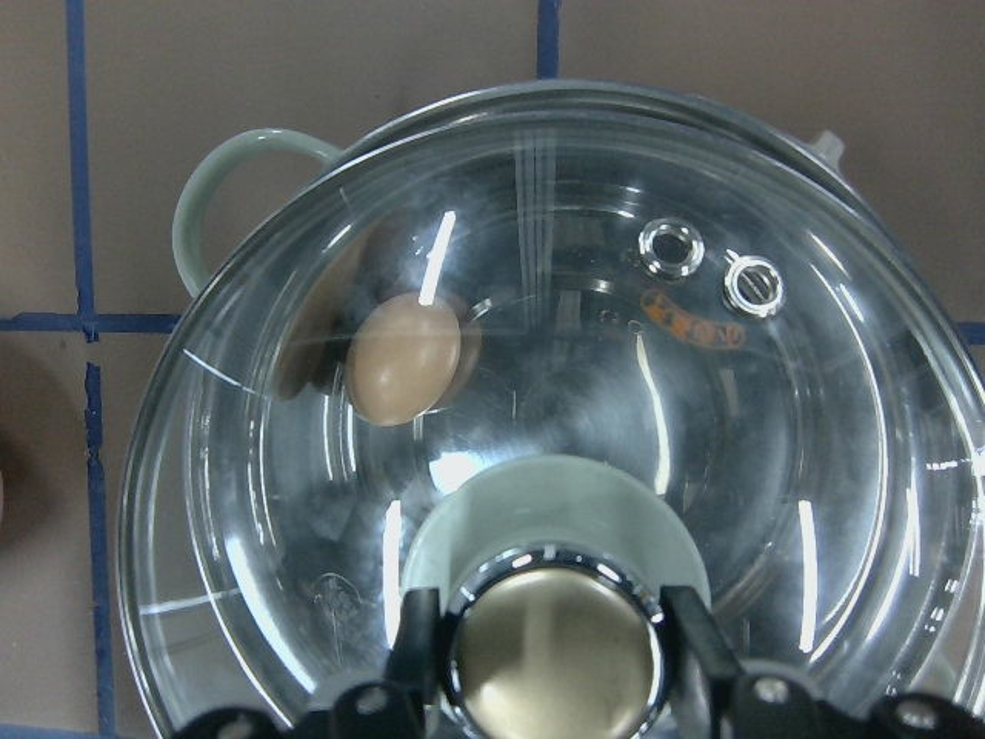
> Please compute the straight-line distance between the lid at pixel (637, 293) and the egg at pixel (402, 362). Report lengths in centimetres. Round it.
Approximately 9 cm.
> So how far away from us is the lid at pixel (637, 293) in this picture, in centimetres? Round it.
Roughly 27 cm.
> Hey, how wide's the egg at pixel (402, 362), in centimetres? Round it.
roughly 4 cm
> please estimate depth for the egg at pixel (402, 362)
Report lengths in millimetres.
Approximately 274 mm.
